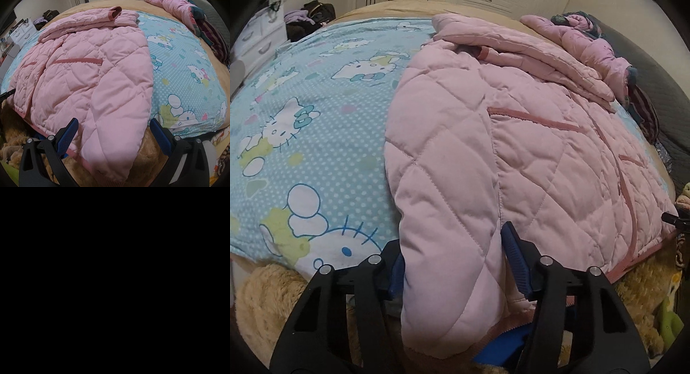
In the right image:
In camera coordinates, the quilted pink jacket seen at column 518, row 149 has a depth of 13.2 cm.
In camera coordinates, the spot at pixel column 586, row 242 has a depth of 11.4 cm.
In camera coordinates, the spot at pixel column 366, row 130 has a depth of 13.9 cm.
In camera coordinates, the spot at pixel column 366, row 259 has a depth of 7.2 cm.
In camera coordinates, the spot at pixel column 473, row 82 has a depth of 15.8 cm.
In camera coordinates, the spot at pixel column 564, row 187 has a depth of 12.6 cm.
